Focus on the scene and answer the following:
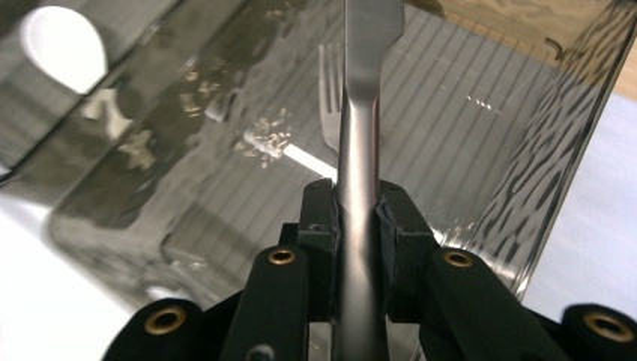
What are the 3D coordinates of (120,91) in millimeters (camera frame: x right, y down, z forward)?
(-90, -41, 148)

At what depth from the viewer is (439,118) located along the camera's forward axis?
8.19 inches

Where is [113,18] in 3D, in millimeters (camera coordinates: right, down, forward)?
(-158, -125, 250)

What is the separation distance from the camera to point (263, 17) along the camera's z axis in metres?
0.237

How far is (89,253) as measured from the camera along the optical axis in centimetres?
19.3

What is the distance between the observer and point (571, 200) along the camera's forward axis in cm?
18.4

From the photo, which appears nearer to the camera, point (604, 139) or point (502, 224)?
point (502, 224)

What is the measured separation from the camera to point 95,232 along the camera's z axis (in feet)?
0.646

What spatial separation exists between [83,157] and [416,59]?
0.203m

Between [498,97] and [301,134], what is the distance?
129 mm

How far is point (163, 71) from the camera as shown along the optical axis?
0.539ft

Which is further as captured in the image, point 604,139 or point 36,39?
point 36,39

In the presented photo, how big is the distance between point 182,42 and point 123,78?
3.7cm

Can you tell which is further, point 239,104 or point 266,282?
point 239,104

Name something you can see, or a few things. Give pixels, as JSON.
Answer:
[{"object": "metal utensil", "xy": [358, 187]}]

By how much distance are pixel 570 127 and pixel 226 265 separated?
0.598 ft

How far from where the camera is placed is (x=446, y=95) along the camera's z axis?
213 millimetres

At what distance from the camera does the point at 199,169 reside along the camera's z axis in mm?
206
